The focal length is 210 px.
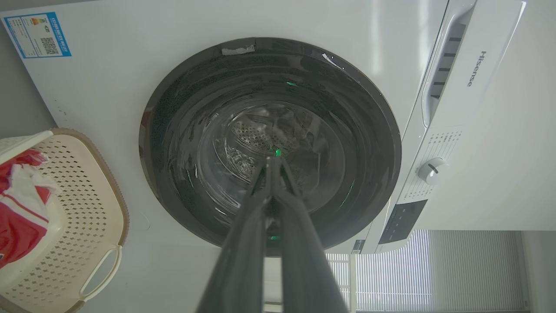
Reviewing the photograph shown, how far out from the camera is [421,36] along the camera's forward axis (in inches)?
12.50

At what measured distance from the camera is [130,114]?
411mm

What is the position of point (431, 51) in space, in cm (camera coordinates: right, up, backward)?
(24.6, 15.9, -33.1)

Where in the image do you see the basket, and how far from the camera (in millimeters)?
(82, 209), 481 millimeters

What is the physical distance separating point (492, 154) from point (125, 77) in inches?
32.00

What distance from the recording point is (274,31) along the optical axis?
1.044ft

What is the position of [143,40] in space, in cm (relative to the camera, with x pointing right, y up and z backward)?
(-21.7, 17.9, -33.8)

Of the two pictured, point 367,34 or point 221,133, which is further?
point 221,133

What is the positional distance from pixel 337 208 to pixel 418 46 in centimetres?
34.0

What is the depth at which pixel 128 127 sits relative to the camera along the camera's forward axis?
0.426 meters

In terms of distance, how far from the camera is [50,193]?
1.436ft

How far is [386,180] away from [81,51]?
0.610 meters

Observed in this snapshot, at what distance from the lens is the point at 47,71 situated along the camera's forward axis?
378 millimetres

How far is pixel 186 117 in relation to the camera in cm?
38.2

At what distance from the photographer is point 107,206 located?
48.1 centimetres

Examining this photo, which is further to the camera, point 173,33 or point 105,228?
point 105,228

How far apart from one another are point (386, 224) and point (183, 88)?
0.582 metres
